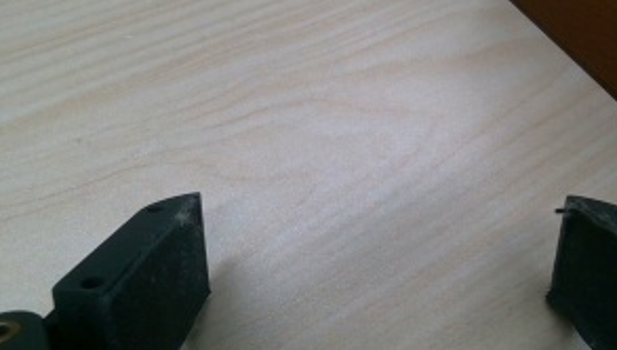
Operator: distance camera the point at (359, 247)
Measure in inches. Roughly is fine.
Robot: 4 in
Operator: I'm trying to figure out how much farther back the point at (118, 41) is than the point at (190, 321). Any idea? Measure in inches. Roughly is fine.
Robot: 2 in
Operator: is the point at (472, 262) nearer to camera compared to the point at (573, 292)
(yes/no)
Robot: no
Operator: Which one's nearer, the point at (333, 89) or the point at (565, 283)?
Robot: the point at (565, 283)
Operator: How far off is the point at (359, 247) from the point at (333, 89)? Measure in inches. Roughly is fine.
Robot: 2 in
